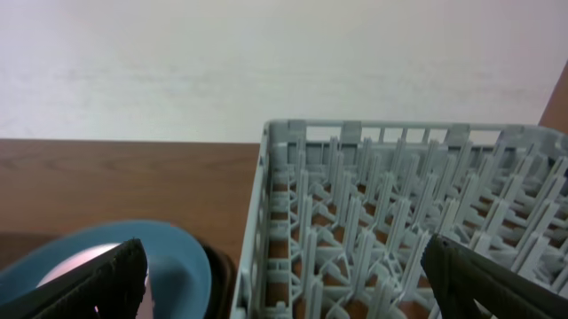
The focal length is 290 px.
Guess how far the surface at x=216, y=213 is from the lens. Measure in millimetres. 426 mm.
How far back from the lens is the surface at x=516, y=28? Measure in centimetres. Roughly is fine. 52 cm.
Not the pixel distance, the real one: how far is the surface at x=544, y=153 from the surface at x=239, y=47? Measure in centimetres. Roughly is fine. 56 cm.
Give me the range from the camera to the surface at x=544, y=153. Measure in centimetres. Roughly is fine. 47 cm.
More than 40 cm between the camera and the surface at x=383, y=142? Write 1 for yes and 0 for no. 1
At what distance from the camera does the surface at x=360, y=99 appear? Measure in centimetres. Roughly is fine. 59 cm.
